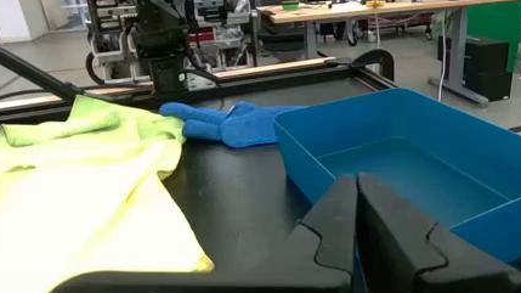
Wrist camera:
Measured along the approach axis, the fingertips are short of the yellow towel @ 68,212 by 0.238 m.
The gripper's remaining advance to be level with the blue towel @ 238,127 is 0.401 m.
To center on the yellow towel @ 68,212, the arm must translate left.
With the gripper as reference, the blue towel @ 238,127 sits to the left.
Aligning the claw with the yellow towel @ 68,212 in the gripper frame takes 0.256 m left and 0.164 m down.
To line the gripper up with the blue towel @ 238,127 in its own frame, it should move 0.114 m left and 0.136 m down.
